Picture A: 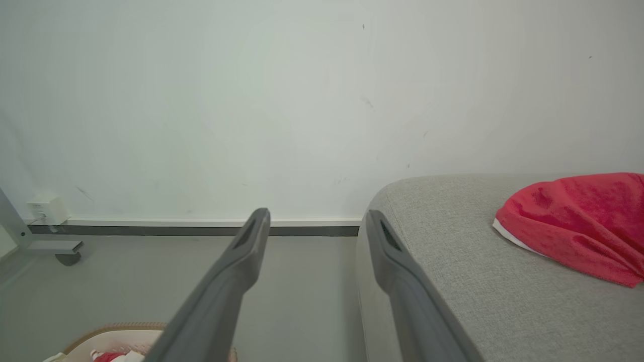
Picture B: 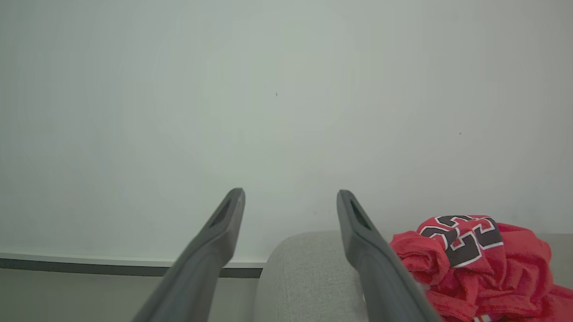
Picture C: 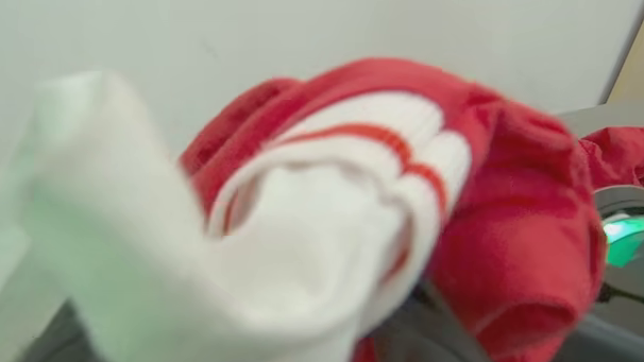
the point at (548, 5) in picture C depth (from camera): 1.295m
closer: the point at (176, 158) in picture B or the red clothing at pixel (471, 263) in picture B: the red clothing at pixel (471, 263) in picture B
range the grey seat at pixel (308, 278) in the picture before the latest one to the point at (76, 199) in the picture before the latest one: 0.707m
